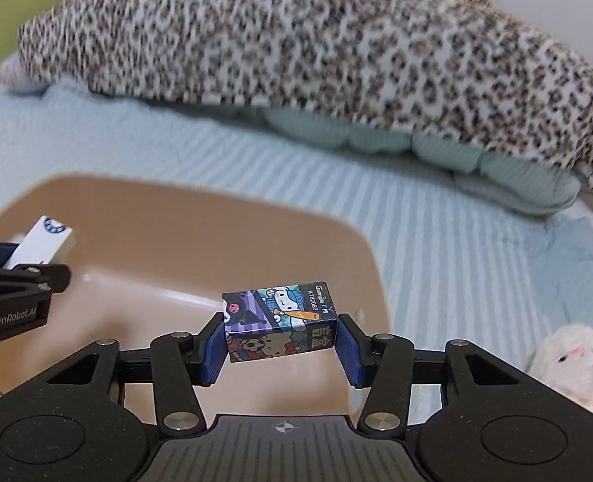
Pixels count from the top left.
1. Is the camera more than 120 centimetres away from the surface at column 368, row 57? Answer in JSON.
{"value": false}
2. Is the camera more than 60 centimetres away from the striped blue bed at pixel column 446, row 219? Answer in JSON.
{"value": false}
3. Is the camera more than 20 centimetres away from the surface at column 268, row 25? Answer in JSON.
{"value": true}
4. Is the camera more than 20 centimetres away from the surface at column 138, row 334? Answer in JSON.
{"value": true}
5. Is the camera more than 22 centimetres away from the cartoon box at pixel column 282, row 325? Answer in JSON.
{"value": false}
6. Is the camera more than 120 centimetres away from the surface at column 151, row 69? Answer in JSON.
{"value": false}
